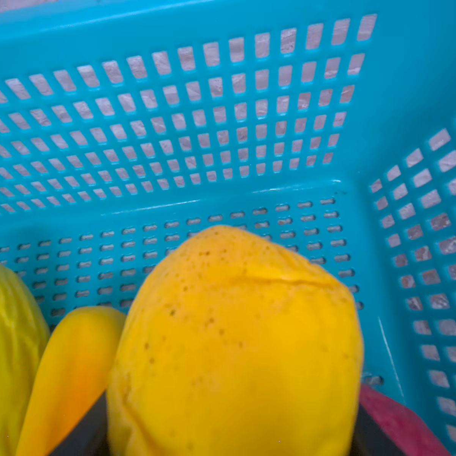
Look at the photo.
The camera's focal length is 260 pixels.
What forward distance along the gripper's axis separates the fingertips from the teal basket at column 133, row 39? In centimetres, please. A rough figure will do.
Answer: 6 cm
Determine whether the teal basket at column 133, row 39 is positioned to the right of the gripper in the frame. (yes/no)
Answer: No
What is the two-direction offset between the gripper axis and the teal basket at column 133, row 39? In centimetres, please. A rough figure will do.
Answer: Left 3 cm, up 10 cm
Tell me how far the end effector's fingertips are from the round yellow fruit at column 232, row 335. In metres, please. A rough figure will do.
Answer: 0.04 m
